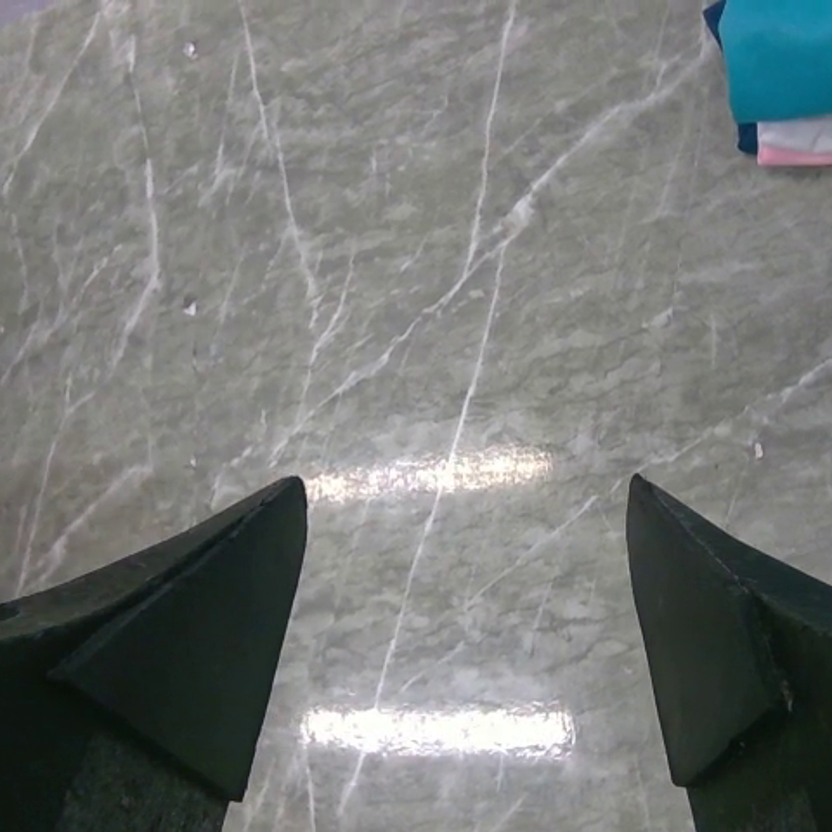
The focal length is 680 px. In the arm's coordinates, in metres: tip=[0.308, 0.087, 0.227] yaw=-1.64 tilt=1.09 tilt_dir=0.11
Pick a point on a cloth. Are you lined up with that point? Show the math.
Cloth: pixel (803, 59)
Spot straight below the gripper: (618, 523)
Gap right in the image ≈ 0.094 m
Gap up in the image ≈ 0.185 m
Image right, in the arm's axes = (cos(yaw), sin(yaw)) = (cos(-1.64), sin(-1.64)) = (-0.069, -0.998)
Image up, in the arm's axes = (-sin(yaw), cos(yaw)) = (0.998, -0.069)
Move = gap right × image right + gap up × image up = 0.094 × (-0.069, -0.998) + 0.185 × (0.998, -0.069) = (0.178, -0.107) m
New position = tip + move = (0.308, 0.087) + (0.178, -0.107) = (0.486, -0.020) m
Distance to move = √(0.178² + (-0.107)²) = 0.208 m
Lined up (within 0.02 m)? 0.208 ≥ 0.02, so no
